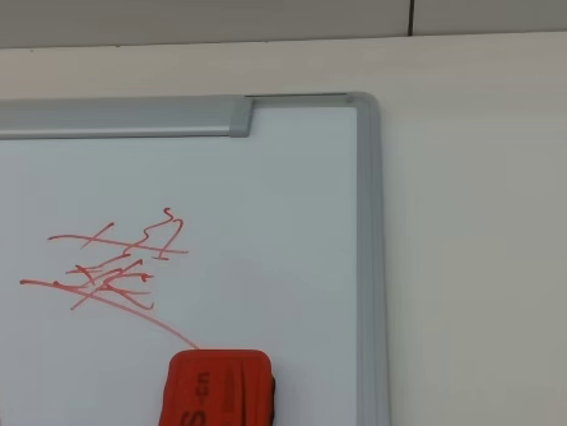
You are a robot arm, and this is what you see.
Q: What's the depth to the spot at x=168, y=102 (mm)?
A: Estimated at 617mm.
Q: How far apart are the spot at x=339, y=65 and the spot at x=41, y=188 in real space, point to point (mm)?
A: I'd say 265mm.
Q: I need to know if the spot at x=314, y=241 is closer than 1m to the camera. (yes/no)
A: Yes
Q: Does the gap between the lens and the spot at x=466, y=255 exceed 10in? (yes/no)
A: Yes
